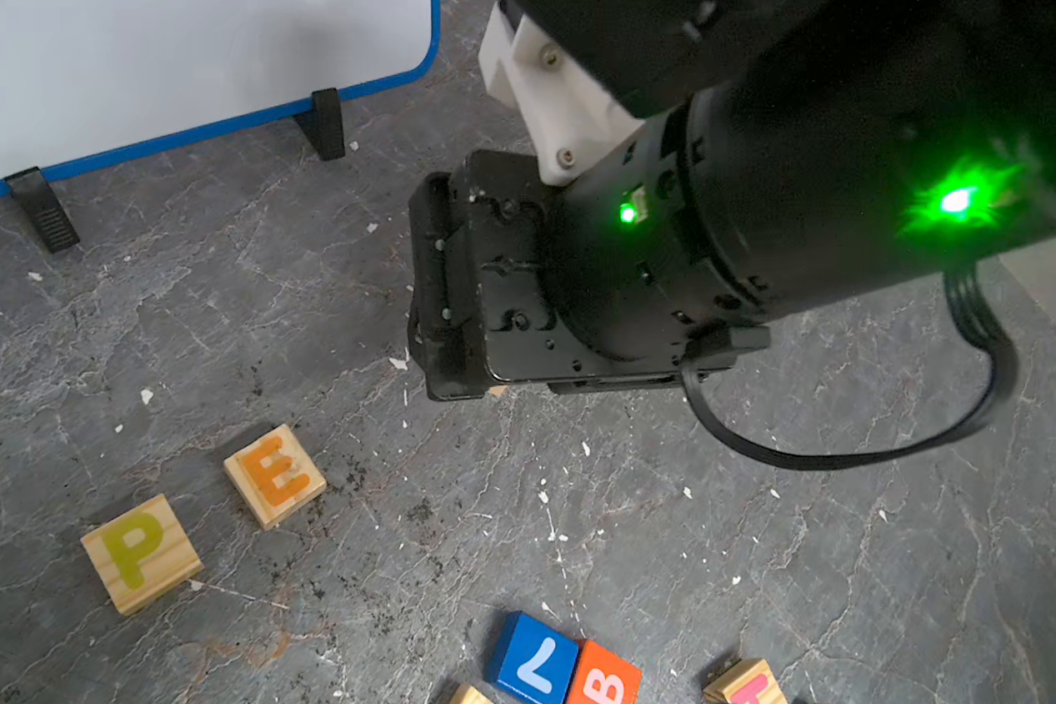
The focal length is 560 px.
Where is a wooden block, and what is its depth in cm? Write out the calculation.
Location: (140, 549)
Opposite edges: (121, 516), (163, 592)
Span in pixels = sqrt((163 - 121)^2 + (592 - 516)^2) = 87 px
Actual span: about 3.0 cm
Distance = focal length * actual span / span in pixels = 560 * 3.0 / 87 = 19.3 cm
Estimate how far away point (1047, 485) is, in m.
0.391
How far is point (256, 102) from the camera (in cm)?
27.0
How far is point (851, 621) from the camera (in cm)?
30.3
